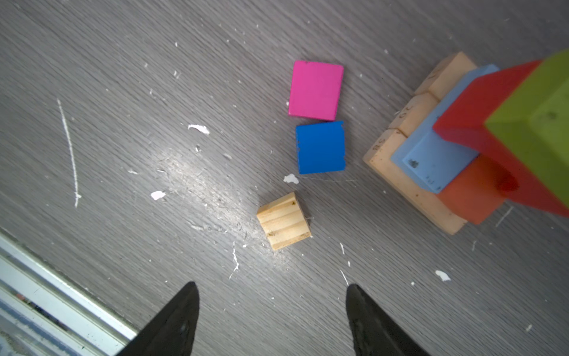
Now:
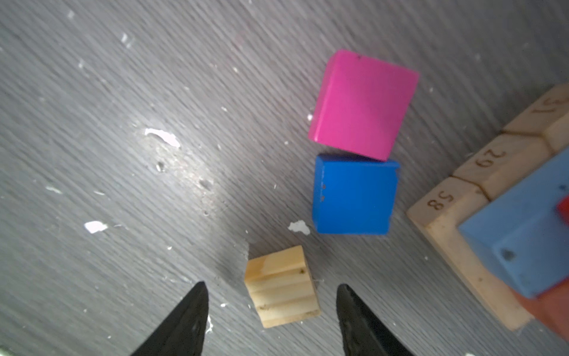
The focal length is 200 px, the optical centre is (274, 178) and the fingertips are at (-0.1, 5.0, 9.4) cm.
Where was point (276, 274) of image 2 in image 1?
[277, 207]
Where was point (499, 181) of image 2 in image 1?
[409, 123]
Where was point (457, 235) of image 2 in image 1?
[391, 164]
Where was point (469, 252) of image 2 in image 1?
[403, 175]
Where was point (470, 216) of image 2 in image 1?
[396, 149]
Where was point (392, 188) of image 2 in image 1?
[342, 137]
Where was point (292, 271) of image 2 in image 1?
[287, 204]
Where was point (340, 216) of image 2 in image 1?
[312, 161]
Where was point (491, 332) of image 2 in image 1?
[450, 249]
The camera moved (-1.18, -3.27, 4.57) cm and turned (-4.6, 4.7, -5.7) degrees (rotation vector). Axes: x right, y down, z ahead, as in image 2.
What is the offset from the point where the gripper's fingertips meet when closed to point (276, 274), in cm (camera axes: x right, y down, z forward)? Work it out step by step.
In image 1: (277, 207)
Lens distortion: small
Corrected for the turn = (277, 207) rotated by (4.6, -4.7, 5.7) degrees = (259, 190)
Parallax in y = 190 - 274 = -84 px
Pixels from centre = 190 - 178 = 12 px
Depth = (focal length * move down - pixels from centre * move ahead) / parallax = (200 * (-3.27) - 12 * 4.57) / (-84) = (-654 - 54.84) / (-84) = -708.84 / (-84) = 8.4 cm
Right of the camera ≈ 0.1 cm
Down from the camera ≈ 3.8 cm
From the fingertips = (right, down, depth) - fingertips = (0.1, 3.8, 8.4) - (-0.1, 5.0, 9.4) = (0.2, -1.2, -1.0) cm
Between the fingers? maybe
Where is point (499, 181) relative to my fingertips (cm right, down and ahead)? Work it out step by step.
In image 1: (409, 123)
Lens distortion: small
Corrected for the turn = (409, 123) rotated by (4.6, -4.7, 5.7) degrees = (394, 121)
Parallax in x = 394 - 499 = -105 px
Pixels from centre = 394 - 274 = 120 px
Depth = (focal length * move right - pixels from centre * move ahead) / parallax = (200 * (-1.18) - 120 * 4.57) / (-105) = (-236 - 548.4) / (-105) = -784.4 / (-105) = 7.5 cm
Right of the camera = (x - centre x) * depth / focal length = (499 - 274) * 7.5 / 200 = 8.4 cm
Down from the camera = (y - centre y) * depth / focal length = (181 - 178) * 7.5 / 200 = 0.1 cm
From the fingertips = (right, down, depth) - fingertips = (8.4, 0.1, 7.5) - (-0.1, 5.0, 9.4) = (8.5, -4.9, -1.9) cm
Between the fingers? no
